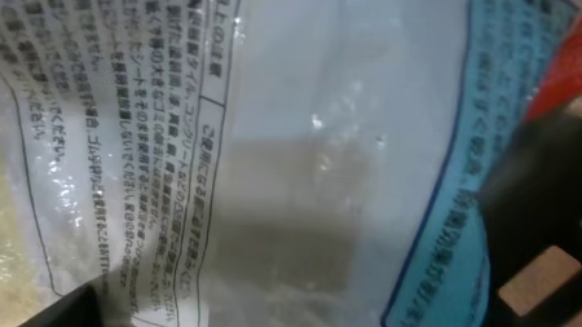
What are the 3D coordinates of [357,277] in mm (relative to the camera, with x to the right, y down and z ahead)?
(11, 19, 70)

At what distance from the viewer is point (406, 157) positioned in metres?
0.065

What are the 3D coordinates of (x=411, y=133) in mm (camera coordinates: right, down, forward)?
(18, -5, 64)

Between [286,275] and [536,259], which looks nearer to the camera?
[286,275]

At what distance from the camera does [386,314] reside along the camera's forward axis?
6.9 cm

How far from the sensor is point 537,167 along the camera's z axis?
0.152 m

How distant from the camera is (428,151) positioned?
0.064 meters

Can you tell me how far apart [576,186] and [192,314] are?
0.447 ft

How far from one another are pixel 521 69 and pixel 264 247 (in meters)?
0.050

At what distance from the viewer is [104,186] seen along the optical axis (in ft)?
0.262

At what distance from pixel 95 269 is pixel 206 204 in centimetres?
3.0

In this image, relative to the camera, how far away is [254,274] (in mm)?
76

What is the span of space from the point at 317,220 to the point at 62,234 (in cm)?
5.3

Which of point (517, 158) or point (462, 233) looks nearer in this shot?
point (462, 233)

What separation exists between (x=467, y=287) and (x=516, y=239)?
104mm

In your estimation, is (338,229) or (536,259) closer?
(338,229)

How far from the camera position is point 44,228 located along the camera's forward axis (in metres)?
0.084

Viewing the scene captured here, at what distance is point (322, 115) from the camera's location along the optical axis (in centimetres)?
6.8

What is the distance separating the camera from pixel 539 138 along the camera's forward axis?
15.0 cm

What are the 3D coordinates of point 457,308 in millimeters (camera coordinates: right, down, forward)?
(26, 23, 67)
